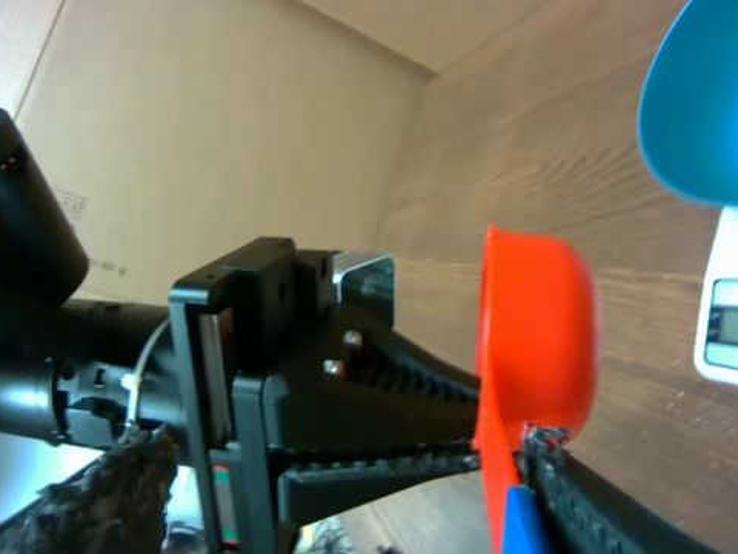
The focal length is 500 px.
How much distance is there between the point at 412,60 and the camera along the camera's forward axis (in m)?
0.95

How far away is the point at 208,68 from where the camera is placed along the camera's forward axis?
85.3cm

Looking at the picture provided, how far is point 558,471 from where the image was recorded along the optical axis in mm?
78

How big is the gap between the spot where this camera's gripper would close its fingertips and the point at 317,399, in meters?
0.04

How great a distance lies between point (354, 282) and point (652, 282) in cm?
28.0

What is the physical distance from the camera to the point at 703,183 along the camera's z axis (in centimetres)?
28.7

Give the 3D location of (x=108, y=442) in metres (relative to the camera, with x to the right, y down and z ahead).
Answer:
(-0.088, 0.056, 0.164)

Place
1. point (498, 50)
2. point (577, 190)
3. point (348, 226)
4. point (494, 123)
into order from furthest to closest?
point (348, 226), point (498, 50), point (494, 123), point (577, 190)

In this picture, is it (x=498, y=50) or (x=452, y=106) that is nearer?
(x=498, y=50)

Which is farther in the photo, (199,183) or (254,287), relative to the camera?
(199,183)

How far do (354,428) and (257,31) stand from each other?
0.89 m

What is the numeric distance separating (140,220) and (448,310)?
0.56 meters

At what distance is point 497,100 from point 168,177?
0.56 m

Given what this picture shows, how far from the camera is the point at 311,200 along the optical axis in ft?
3.14

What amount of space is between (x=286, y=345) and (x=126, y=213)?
2.627 feet

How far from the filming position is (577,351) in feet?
0.39

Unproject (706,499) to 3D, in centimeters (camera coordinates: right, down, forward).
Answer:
(20.5, 13.5, 31.1)

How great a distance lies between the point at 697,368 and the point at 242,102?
794 millimetres

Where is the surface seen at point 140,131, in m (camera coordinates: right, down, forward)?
(-0.391, -0.248, 0.833)

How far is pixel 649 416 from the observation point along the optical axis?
36.1 cm

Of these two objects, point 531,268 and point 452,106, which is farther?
point 452,106

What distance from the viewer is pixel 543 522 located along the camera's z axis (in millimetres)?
80

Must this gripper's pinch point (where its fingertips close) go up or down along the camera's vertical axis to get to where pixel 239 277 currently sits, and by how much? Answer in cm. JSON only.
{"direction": "up", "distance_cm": 3.4}

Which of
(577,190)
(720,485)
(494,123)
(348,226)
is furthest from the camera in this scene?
(348,226)

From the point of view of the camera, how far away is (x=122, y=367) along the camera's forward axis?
161 mm

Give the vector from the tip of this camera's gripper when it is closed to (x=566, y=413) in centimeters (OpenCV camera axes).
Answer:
(5.1, -0.2, 2.5)

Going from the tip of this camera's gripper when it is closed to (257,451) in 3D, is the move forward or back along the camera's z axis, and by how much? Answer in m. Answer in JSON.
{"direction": "forward", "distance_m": 0.047}
